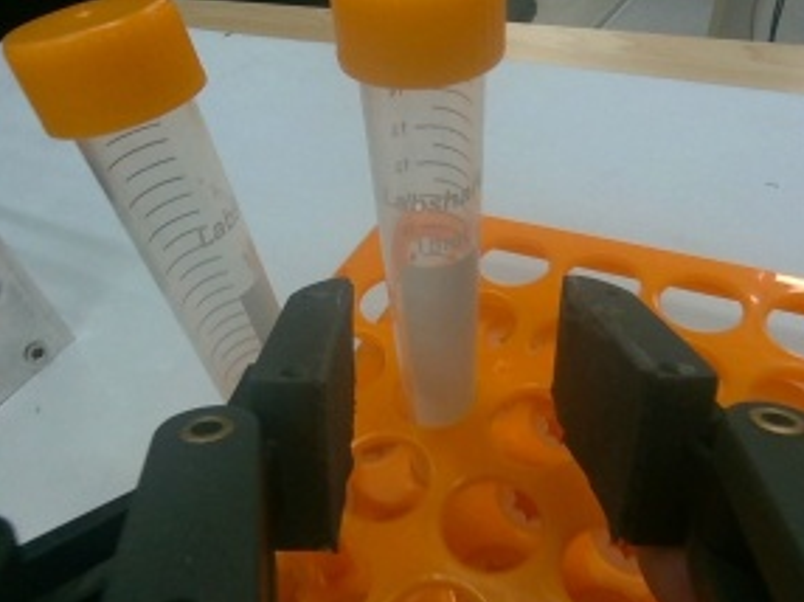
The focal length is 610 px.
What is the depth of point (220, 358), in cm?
10.4
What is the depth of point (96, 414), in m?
0.205
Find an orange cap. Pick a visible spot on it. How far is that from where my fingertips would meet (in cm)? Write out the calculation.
Where the fingertips would meet: at (460, 370), depth ~ 11.2 cm
Orange cap: at (105, 63), depth ~ 6.9 cm
Forward = object depth - fingertip depth = 6.9 - 11.2 = -4.3 cm
Right of the fingertips ~ -4.4 cm
Down from the fingertips ~ -3.7 cm
Distance = sqrt(forward**2 + right**2 + down**2) = sqrt((-4.3)**2 + (-4.4)**2 + (-3.7)**2) = 7.2 cm
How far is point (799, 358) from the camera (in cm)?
12.4
